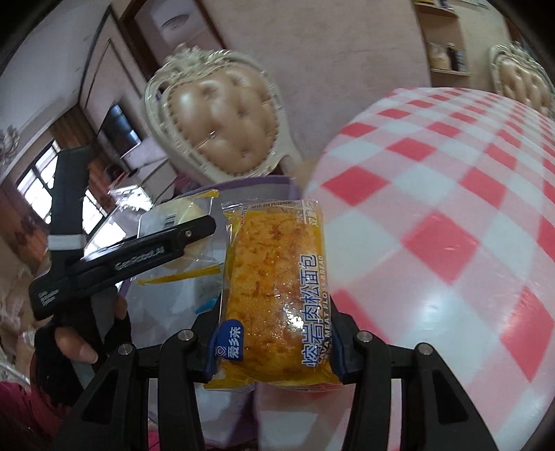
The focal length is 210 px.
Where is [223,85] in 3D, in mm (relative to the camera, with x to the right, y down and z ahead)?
(-157, -471, 517)

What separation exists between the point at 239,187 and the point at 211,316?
0.236m

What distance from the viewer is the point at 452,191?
0.486 feet

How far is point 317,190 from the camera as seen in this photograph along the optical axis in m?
0.215

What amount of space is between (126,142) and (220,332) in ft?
9.448

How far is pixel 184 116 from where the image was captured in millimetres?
463

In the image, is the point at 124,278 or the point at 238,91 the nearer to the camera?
the point at 124,278

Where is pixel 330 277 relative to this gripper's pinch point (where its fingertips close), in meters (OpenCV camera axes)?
(0.038, -0.009, 0.015)

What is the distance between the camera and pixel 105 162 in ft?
7.321

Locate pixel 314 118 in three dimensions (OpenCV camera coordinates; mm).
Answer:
(218, -665, 1031)

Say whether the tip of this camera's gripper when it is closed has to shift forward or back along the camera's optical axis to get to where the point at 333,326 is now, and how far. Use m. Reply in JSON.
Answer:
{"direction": "back", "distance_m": 0.044}

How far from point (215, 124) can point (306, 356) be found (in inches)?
24.03

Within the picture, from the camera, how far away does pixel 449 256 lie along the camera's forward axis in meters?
0.115

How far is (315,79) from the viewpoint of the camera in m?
0.832

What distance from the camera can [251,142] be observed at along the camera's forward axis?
63.5cm

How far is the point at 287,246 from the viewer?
10.7 centimetres

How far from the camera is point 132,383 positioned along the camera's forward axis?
0.048 metres

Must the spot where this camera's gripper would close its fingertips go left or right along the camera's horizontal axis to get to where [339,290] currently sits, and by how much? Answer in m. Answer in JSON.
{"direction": "right", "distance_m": 0.042}

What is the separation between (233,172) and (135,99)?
1782mm

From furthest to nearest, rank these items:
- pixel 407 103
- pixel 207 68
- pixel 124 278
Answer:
pixel 207 68 > pixel 407 103 > pixel 124 278

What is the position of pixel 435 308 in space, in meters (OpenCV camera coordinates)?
(0.100, 0.043, 0.099)

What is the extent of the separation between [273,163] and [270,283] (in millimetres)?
736

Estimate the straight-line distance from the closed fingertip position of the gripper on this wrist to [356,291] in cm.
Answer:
5.3

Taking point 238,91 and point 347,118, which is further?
point 347,118

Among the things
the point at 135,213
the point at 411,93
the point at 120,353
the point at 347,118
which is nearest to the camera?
the point at 120,353

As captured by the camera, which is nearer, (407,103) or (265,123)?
(407,103)

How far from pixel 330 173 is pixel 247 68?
670mm
